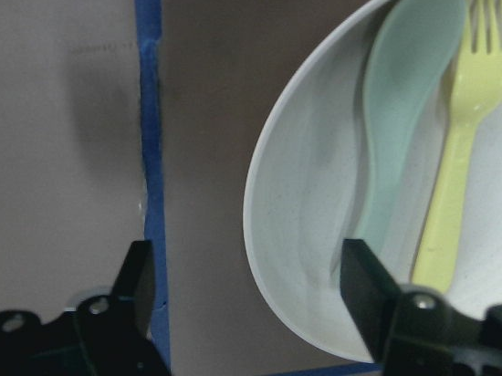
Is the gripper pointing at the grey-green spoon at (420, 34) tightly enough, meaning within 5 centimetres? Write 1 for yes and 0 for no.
0

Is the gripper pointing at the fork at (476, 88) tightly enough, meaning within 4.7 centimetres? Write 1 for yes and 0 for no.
0

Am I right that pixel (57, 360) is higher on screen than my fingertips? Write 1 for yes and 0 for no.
0.

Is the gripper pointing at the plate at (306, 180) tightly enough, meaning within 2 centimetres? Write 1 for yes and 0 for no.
0

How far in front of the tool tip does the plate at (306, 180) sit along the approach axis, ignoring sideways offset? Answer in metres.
About 0.050 metres along the axis.

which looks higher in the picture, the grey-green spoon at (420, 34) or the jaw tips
In the picture, the grey-green spoon at (420, 34) appears higher than the jaw tips.

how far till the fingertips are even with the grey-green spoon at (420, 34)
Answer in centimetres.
2.9 centimetres in the pointing direction.

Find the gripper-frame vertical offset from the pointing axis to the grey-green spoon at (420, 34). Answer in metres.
Move 0.083 metres up.

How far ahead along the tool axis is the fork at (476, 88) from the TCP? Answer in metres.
0.034 metres forward.

